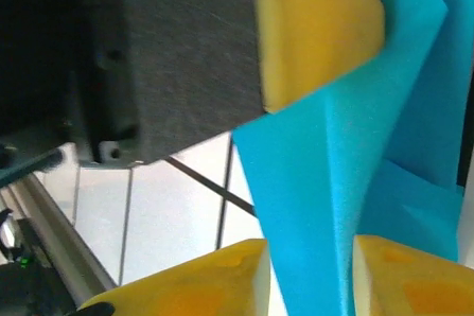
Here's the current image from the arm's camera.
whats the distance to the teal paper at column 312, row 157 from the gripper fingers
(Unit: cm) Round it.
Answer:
5 cm
